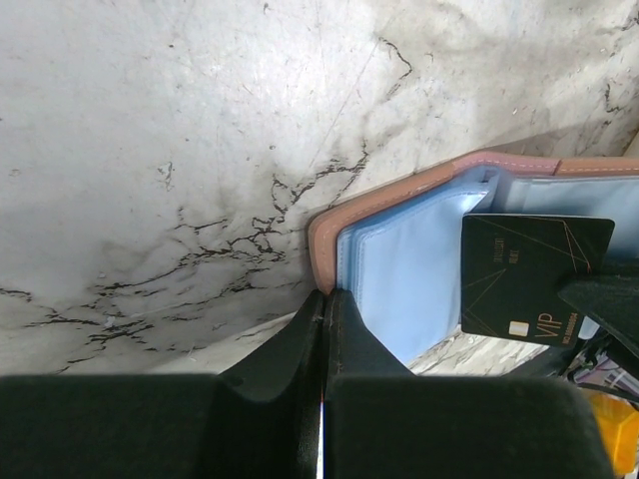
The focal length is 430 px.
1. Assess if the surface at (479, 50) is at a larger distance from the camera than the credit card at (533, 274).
no
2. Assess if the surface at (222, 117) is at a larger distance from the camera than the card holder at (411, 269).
no
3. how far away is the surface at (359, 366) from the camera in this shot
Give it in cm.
8.1 cm
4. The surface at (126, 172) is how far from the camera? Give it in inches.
3.7 in
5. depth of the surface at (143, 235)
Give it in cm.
10.3 cm
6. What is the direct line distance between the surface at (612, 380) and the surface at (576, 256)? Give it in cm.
43.7 cm
